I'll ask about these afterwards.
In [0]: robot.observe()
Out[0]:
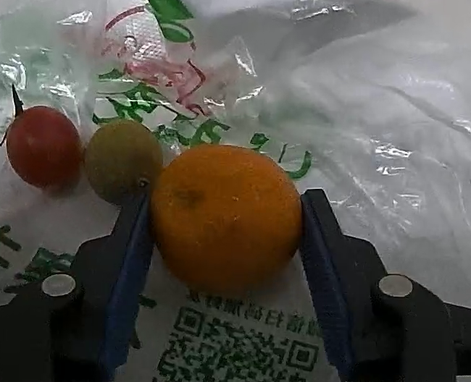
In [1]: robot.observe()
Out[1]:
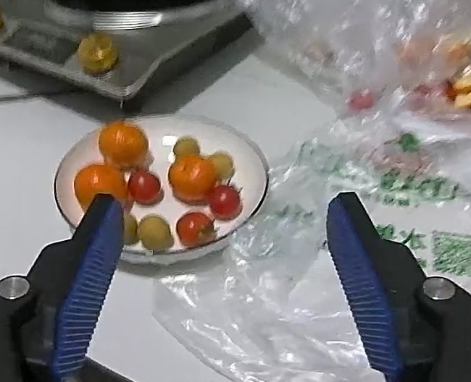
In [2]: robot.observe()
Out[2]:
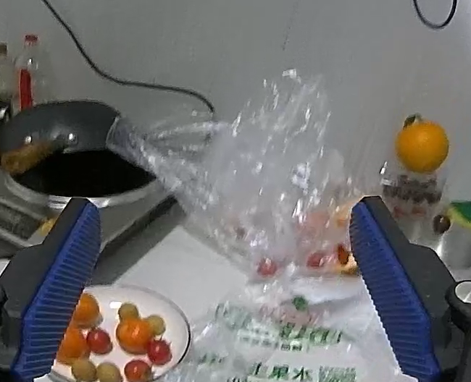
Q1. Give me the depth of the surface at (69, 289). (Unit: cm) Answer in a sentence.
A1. The z-distance from the camera to the surface at (69, 289) is 10.1 cm.

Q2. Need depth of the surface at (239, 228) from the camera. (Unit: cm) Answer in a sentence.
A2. The surface at (239, 228) sits 67.8 cm from the camera.

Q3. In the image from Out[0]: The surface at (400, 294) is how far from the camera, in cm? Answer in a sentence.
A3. Measured from the camera, the surface at (400, 294) is 8.1 cm away.

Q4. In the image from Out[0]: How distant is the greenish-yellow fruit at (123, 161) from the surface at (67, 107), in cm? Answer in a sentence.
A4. The straight-line distance between the surface at (67, 107) and the greenish-yellow fruit at (123, 161) is 4.5 cm.

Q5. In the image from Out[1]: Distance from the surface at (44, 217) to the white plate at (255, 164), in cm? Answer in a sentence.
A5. Taking depth into account, the white plate at (255, 164) and the surface at (44, 217) are 19.0 cm apart.

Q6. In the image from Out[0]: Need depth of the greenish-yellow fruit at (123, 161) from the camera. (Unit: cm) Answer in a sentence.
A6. In camera coordinates, the greenish-yellow fruit at (123, 161) has a depth of 13.1 cm.

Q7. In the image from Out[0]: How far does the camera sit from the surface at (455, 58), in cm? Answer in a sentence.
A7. Seen from the camera, the surface at (455, 58) lies at a depth of 9.1 cm.

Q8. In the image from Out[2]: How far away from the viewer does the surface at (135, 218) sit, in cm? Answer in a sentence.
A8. The camera's distance to the surface at (135, 218) comes out to 63.2 cm.

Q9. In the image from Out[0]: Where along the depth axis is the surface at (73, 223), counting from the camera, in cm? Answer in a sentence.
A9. The depth of the surface at (73, 223) is 14.3 cm.

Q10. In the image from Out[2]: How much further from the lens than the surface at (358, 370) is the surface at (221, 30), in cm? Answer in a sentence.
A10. The difference in camera distance, the surface at (221, 30) minus the surface at (358, 370), is 37.4 cm.

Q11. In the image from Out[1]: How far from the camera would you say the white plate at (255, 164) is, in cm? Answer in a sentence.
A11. Measured from the camera, the white plate at (255, 164) is 38.6 cm away.

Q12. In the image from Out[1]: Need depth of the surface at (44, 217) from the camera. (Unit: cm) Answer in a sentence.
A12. From the look of it, the surface at (44, 217) is 36.5 cm from the camera.

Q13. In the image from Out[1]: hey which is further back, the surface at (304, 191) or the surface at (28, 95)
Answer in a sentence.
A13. Of the surface at (304, 191) and the surface at (28, 95), the one farther from the camera is the surface at (28, 95).

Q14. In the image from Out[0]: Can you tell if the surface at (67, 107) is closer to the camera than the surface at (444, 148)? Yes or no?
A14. No

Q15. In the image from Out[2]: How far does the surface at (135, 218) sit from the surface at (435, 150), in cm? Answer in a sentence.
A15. Measured point to point, the surface at (435, 150) and the surface at (135, 218) are 49.7 cm apart.

